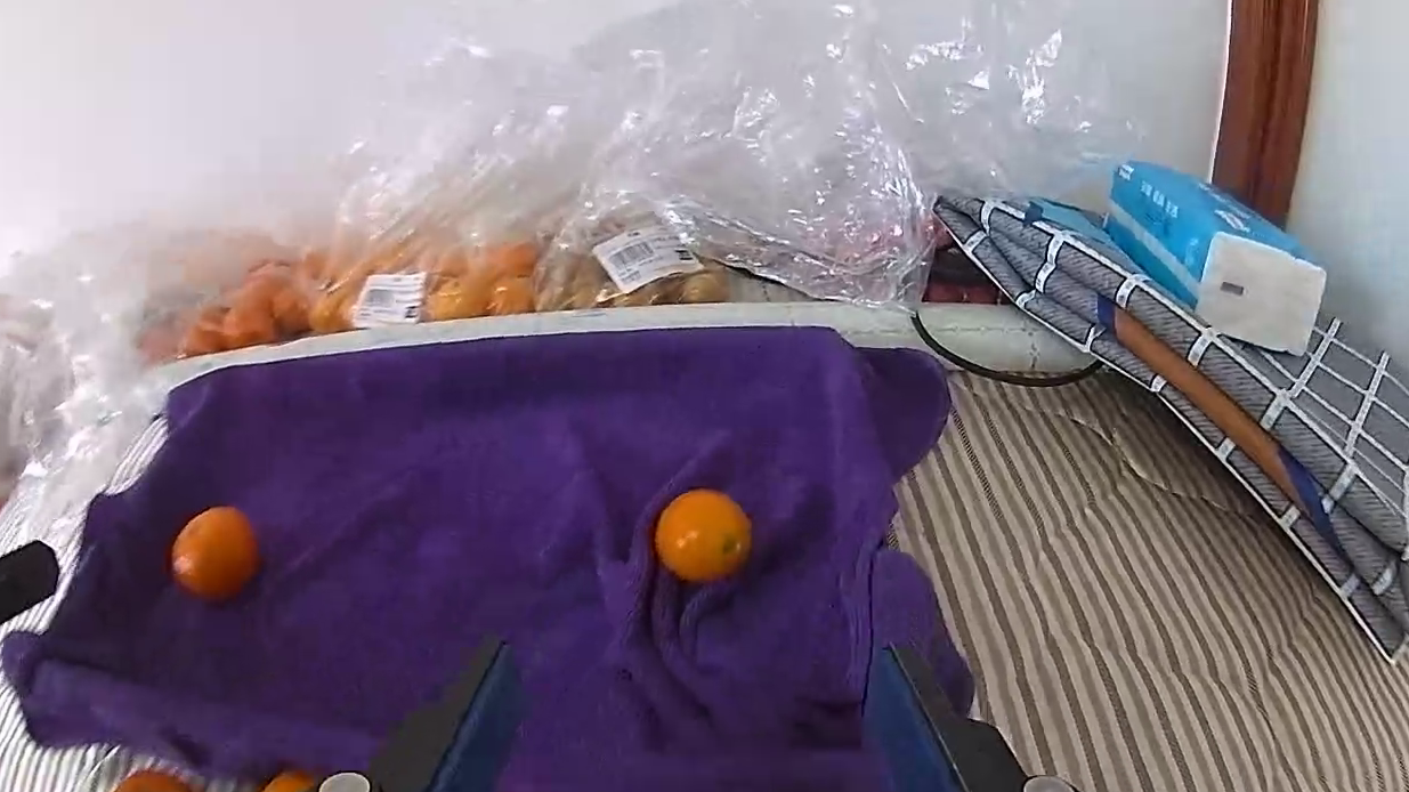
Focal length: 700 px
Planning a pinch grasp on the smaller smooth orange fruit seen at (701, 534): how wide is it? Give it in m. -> Looks like 0.033m.
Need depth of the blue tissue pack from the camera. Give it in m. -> The camera is 0.268m from the blue tissue pack.
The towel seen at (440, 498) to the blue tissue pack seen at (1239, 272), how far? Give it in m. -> My estimate is 0.402m.
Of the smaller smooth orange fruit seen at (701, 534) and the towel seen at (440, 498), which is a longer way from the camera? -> The towel is further.
